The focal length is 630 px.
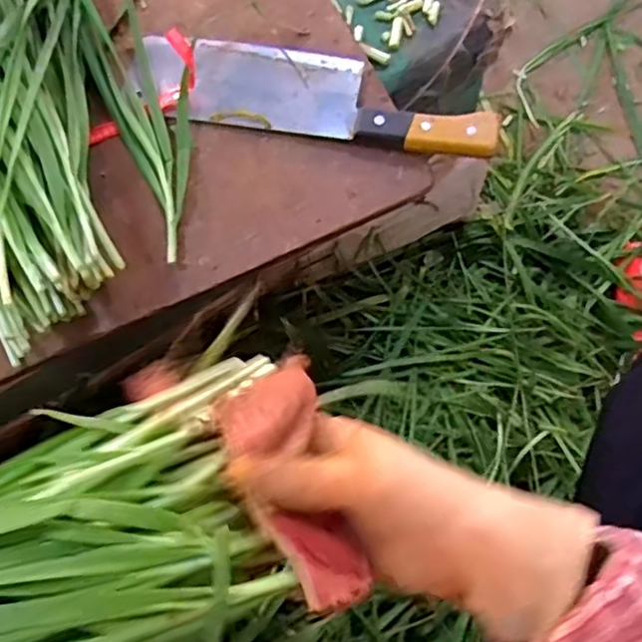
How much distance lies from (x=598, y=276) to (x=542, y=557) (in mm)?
591

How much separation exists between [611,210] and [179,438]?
725 millimetres

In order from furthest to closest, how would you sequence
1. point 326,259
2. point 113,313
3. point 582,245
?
1. point 582,245
2. point 326,259
3. point 113,313

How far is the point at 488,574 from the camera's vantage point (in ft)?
0.940

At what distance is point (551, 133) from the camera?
2.878ft

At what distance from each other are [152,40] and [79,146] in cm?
12.2

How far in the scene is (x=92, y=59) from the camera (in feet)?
1.507

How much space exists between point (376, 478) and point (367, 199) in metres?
0.216

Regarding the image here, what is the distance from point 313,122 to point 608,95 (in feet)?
2.080

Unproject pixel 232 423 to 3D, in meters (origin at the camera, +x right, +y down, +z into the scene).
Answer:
(-0.043, 0.050, 0.310)

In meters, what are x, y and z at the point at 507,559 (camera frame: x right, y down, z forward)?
(0.083, 0.106, 0.282)

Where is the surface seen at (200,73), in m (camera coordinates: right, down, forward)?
(-0.088, -0.181, 0.464)

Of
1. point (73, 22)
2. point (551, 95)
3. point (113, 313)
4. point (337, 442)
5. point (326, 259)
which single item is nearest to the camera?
point (337, 442)

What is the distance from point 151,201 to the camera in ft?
1.445

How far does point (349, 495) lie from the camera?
0.943 feet

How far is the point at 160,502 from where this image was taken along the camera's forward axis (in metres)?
0.283

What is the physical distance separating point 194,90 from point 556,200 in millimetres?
536

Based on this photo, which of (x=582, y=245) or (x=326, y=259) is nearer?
(x=326, y=259)

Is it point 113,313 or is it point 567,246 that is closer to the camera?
point 113,313

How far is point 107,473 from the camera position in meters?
0.285

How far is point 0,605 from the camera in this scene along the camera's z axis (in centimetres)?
24.9

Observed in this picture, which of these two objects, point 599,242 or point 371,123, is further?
point 599,242

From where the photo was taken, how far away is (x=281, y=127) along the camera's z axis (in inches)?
17.84
